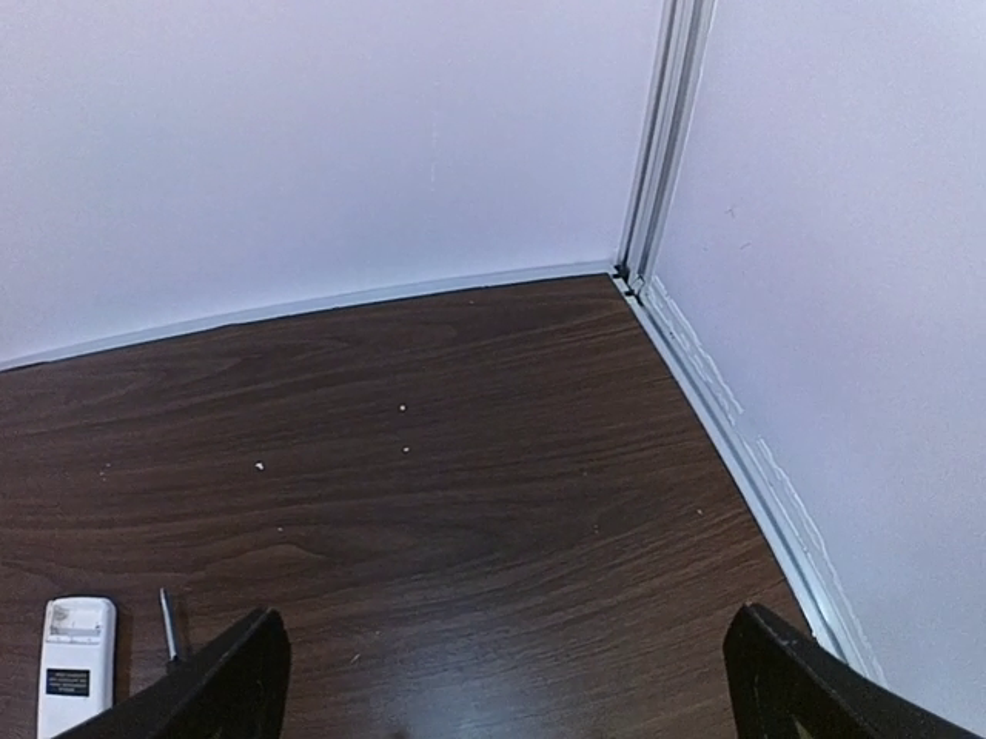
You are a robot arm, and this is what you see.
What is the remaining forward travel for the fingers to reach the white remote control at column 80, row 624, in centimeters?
approx. 7.7 centimeters
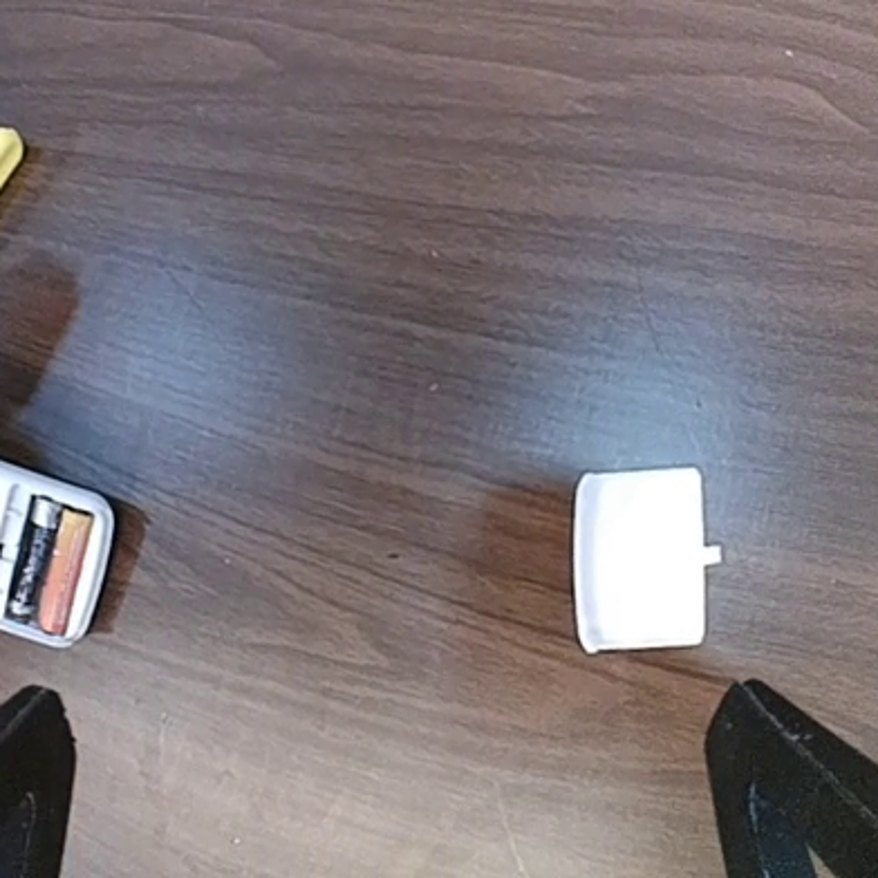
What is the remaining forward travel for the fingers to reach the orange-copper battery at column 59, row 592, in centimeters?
approx. 10.7 centimeters
